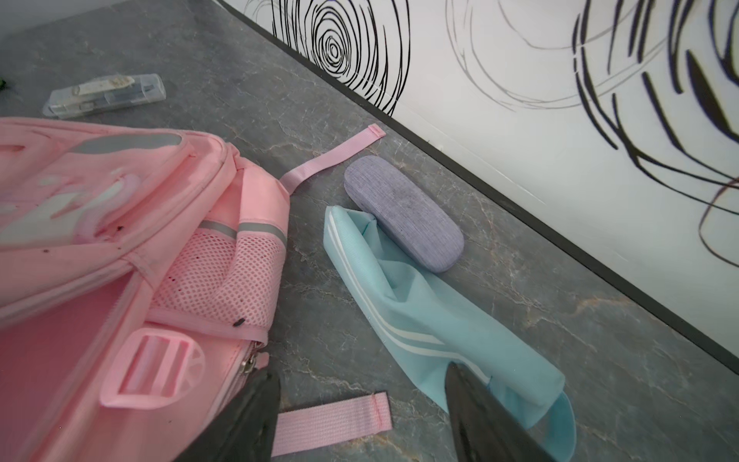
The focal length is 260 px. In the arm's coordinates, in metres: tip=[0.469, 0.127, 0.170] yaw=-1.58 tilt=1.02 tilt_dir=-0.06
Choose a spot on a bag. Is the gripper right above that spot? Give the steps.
Bag: pixel (432, 329)
Where the gripper would land: (342, 389)
Error right in the picture ≈ 0.059 m
Error up in the picture ≈ 0.031 m
Picture right, in the arm's axes = (cos(yaw), sin(yaw)) = (cos(-1.58), sin(-1.58)) = (-0.009, -1.000)
Picture up, in the arm's axes = (-sin(yaw), cos(yaw)) = (1.000, -0.009)
Move = error right * picture right + error up * picture up = 0.059 * (-0.009, -1.000) + 0.031 * (1.000, -0.009) = (0.030, -0.059) m
Goal = tip + move = (0.469, 0.127) + (0.030, -0.059) = (0.499, 0.068) m
Distance to move = sqrt(0.030^2 + (-0.059)^2) = 0.066 m
Lined up (within 0.02 m)? 0.066 >= 0.02, so no
